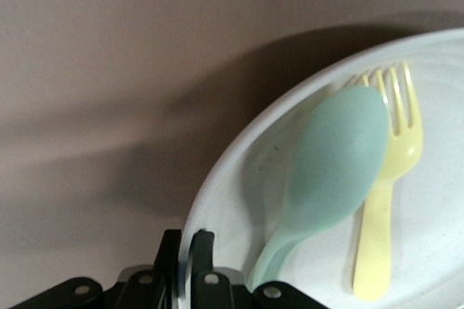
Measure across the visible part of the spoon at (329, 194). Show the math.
True size ≈ 3.3 cm
Edge pixels: (288, 180), (359, 205)
Size in pixels = √((359 - 288)² + (205 - 180)²) = 75 px
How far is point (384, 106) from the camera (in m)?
0.14
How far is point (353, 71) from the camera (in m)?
0.14
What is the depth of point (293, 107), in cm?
14.1
